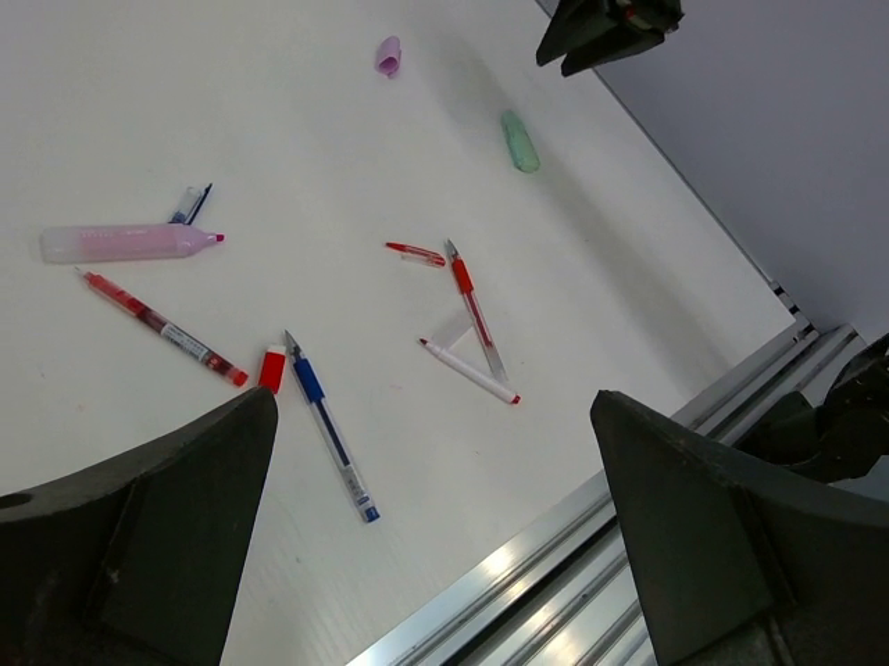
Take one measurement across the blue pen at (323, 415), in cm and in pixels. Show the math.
Physical span ≈ 13.8 cm
Edges: (285, 330), (372, 521)
Span in pixels = √((372 - 285)² + (521 - 330)²) = 210 px
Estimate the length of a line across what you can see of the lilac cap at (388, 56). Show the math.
Physical span ≈ 3.8 cm
Edges: (386, 73), (391, 36)
Span in pixels = √((391 - 386)² + (73 - 36)²) = 37 px
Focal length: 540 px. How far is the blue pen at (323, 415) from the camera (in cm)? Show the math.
Depth = focal length · physical span / span in pixels = 540 · 13.8 / 210 = 35.5 cm
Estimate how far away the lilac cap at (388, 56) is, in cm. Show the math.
Depth = focal length · physical span / span in pixels = 540 · 3.8 / 37 = 55.5 cm
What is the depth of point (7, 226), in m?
0.326
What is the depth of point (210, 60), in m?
0.461
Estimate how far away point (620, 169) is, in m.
0.647
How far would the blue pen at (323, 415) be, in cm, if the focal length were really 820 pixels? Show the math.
Depth = focal length · physical span / span in pixels = 820 · 13.8 / 210 = 53.9 cm
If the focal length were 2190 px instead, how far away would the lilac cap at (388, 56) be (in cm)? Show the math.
Depth = focal length · physical span / span in pixels = 2190 · 3.8 / 37 = 224.9 cm
